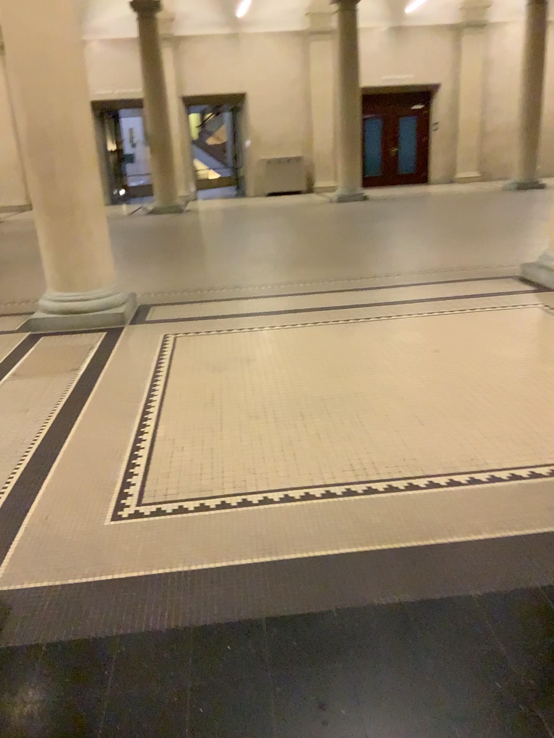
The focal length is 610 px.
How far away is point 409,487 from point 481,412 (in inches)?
32.8

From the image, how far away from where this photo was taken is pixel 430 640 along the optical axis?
1.61m

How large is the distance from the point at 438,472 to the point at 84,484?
1430 millimetres

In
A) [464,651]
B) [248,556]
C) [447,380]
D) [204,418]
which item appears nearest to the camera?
[464,651]

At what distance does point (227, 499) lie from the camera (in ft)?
7.67

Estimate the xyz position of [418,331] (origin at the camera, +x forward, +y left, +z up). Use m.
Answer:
(4.28, -0.99, 0.20)

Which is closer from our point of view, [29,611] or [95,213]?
[29,611]

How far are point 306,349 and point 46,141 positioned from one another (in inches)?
96.5

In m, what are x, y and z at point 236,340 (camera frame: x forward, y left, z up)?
(4.29, 0.27, 0.14)

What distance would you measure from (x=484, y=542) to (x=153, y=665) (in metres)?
1.09

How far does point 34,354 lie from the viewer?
13.8ft

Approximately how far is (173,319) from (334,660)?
3.60m

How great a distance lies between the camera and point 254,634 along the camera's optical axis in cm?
168

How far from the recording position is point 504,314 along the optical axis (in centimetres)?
455

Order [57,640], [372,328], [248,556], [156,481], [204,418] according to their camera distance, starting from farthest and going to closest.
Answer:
[372,328] > [204,418] > [156,481] > [248,556] > [57,640]

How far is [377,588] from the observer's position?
180cm

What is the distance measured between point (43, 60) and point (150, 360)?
2.26m

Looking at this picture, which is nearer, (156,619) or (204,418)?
(156,619)

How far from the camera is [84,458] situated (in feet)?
8.89

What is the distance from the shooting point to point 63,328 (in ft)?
15.6

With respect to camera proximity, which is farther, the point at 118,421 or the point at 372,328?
the point at 372,328

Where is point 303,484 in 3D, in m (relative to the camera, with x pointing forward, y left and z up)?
(2.40, -0.11, -0.48)

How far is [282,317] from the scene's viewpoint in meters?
4.82
